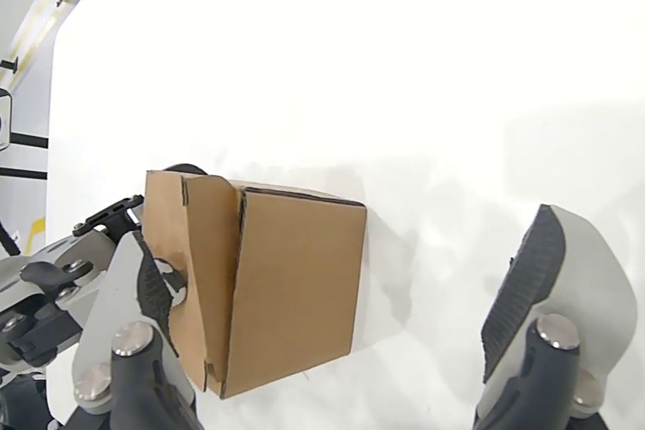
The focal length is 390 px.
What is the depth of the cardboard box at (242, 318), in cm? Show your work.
Physical size: about 8.5 cm
Edge pixels: (235, 393), (257, 184)
Apparent size = sqrt((257 - 235)^2 + (393 - 184)^2) = 210 px
Distance from the camera = focal length * physical size / apparent size = 390 * 8.5 / 210 = 15.8 cm
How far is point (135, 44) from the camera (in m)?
0.40
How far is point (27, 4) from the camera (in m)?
2.05
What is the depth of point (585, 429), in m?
0.08
